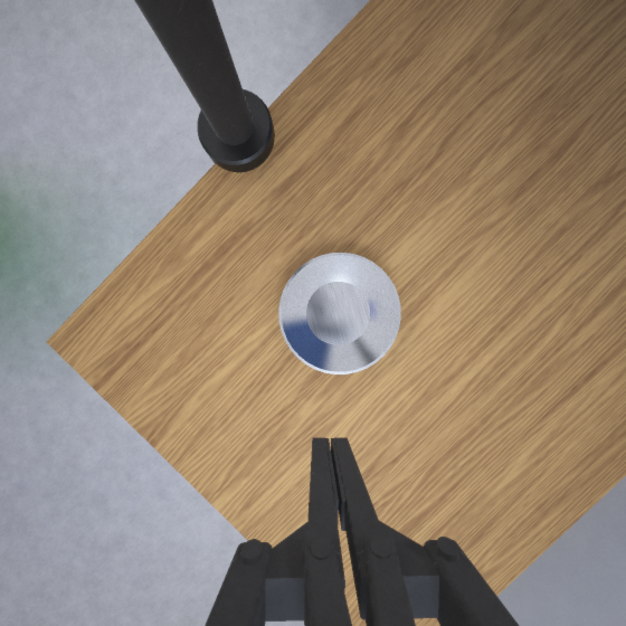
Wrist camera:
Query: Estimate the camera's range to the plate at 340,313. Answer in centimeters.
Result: I'd say 31.9 cm.
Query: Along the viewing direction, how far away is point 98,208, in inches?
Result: Somewhere near 37.5 in.
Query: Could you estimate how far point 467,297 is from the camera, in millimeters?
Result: Maybe 320 mm.
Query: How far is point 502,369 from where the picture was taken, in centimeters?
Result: Roughly 32.1 cm from the viewpoint.
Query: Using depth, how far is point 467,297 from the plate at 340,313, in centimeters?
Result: Estimated: 16.0 cm.
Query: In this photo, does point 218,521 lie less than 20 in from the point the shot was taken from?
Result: no
